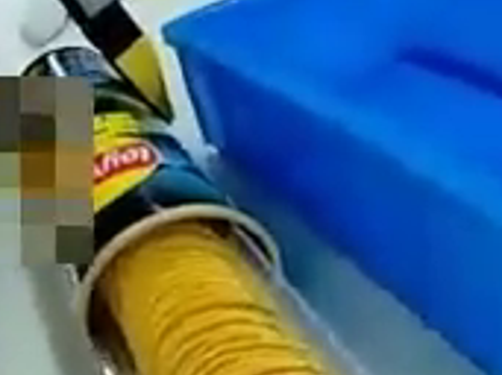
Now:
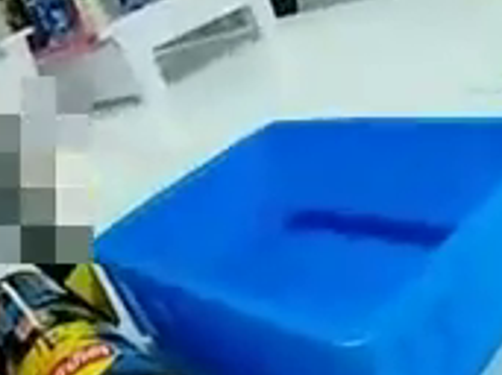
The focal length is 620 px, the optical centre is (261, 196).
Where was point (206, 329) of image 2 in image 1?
[289, 151]
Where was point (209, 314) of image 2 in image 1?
[303, 132]
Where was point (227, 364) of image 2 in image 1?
[304, 200]
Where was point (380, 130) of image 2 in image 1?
out of view
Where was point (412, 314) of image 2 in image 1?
out of view
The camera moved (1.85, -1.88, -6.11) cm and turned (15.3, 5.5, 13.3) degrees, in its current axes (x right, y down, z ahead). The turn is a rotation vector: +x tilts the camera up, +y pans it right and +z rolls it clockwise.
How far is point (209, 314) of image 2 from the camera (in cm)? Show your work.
Same point in image 1: (303, 132)
Lens distortion: small
With the camera's turn undone = (303, 132) rotated by (-15.3, -5.5, -13.3) degrees = (247, 296)
Shift in x = 247 - 209 = 38 px
Pixels from centre = 247 - 261 = -14 px
Depth = (focal length * move right - pixels from centre * move ahead) / shift = (620 * 1.85 - (-14) * (-6.11)) / 38 = (1147 - 85.54) / 38 = 1061.46 / 38 = 27.9 cm
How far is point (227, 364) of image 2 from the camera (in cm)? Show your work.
Same point in image 1: (304, 200)
Lens distortion: too large to triangulate
Estimated depth ~ 30.2 cm
